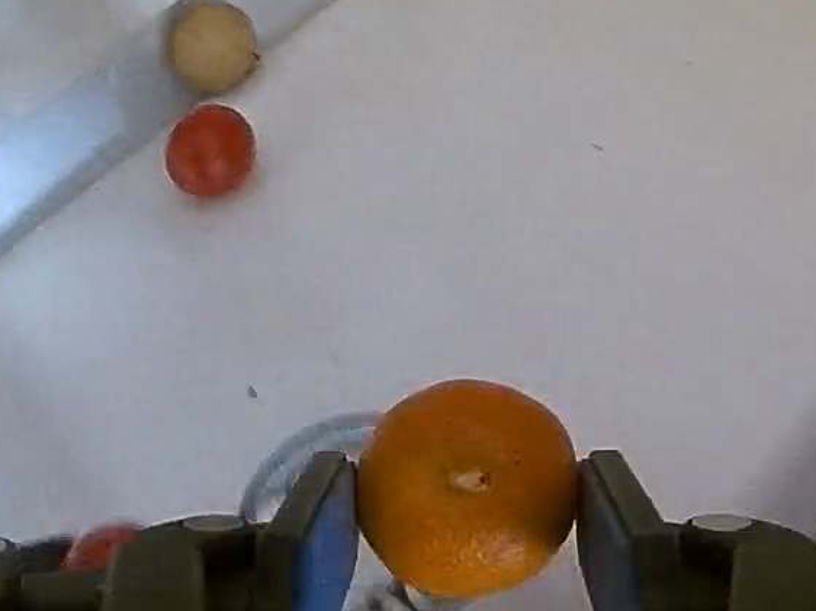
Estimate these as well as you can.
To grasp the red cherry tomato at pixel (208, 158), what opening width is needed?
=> Best guess: 26 mm.
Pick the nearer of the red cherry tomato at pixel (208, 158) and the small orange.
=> It looks like the small orange is nearer.
